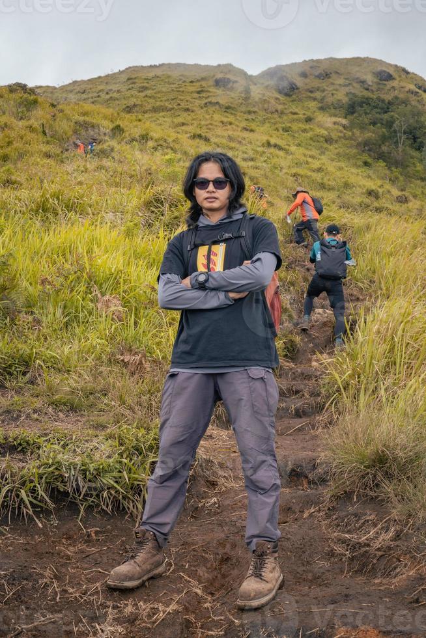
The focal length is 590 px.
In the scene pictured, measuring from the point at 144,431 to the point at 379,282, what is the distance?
6061mm

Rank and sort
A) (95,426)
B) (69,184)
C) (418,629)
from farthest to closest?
(69,184), (95,426), (418,629)

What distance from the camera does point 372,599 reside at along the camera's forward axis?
8.30 feet

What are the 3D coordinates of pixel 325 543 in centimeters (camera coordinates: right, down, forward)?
(63, 125, 328)

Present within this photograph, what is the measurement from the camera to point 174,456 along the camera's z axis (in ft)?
9.37

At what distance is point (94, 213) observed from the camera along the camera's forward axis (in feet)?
28.4

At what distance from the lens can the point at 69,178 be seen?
406 inches

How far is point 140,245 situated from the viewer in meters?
7.70

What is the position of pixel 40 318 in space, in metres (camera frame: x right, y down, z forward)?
(-1.66, 0.00, 5.66)

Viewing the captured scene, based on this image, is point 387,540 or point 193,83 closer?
point 387,540

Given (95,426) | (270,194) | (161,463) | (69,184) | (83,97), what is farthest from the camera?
(83,97)

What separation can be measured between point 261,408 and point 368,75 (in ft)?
174

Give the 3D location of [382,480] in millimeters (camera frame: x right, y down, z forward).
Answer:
(1026, 978, 3568)

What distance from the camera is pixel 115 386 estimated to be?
4.79 m

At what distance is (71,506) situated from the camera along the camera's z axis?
142 inches

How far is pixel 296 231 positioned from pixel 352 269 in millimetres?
1693

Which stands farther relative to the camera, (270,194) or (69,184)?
(270,194)

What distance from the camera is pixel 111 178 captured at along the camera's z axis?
10836mm

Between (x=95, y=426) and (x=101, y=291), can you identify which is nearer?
(x=95, y=426)

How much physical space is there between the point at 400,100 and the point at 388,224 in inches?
1342

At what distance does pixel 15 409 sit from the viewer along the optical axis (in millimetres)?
4305

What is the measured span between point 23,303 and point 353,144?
29.2m

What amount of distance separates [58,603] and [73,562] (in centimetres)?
40
